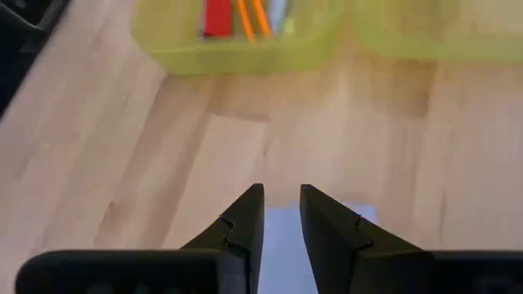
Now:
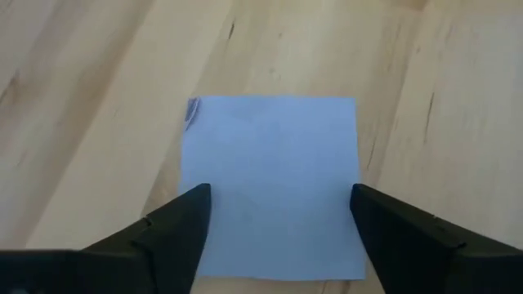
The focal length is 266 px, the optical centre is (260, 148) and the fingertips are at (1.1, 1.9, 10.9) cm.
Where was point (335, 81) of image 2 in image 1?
[354, 188]
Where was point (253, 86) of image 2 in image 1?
[287, 198]
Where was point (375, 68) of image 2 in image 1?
[388, 174]
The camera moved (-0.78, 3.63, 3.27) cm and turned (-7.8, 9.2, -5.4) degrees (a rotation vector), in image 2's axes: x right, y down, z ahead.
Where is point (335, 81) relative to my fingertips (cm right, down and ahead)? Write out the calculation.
In image 1: (354, 188)
Lens distortion: small
Corrected for the turn = (354, 188) rotated by (7.8, -9.2, 5.4) degrees = (305, 157)
Parallax in y = 157 - 81 = 76 px
Pixels from centre = 157 - 148 = 9 px
Depth = (focal length * move down - pixels from centre * move ahead) / parallax = (266 * 3.63 - 9 * 3.27) / 76 = (965.58 - 29.43) / 76 = 936.15 / 76 = 12.3 cm
Right of the camera = (x - centre x) * depth / focal length = (335 - 260) * 12.3 / 266 = 3.5 cm
Down from the camera = (y - centre y) * depth / focal length = (81 - 148) * 12.3 / 266 = -3.1 cm
From the fingertips = (right, down, depth) - fingertips = (3.5, -3.1, 12.3) - (1.1, 1.9, 10.9) = (2.4, -5.0, 1.4) cm
Would closing now pinch that exact spot? no
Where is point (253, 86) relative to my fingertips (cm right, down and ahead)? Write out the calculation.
In image 1: (287, 198)
Lens distortion: small
Corrected for the turn = (287, 198) rotated by (7.8, -9.2, 5.4) degrees = (241, 161)
Parallax in y = 161 - 86 = 75 px
Pixels from centre = 161 - 148 = 13 px
Depth = (focal length * move down - pixels from centre * move ahead) / parallax = (266 * 3.63 - 13 * 3.27) / 75 = (965.58 - 42.51) / 75 = 923.07 / 75 = 12.3 cm
Right of the camera = (x - centre x) * depth / focal length = (253 - 260) * 12.3 / 266 = -0.3 cm
Down from the camera = (y - centre y) * depth / focal length = (86 - 148) * 12.3 / 266 = -2.9 cm
From the fingertips = (right, down, depth) - fingertips = (-0.3, -2.9, 12.3) - (1.1, 1.9, 10.9) = (-1.4, -4.8, 1.4) cm
Would closing now pinch that exact spot? no
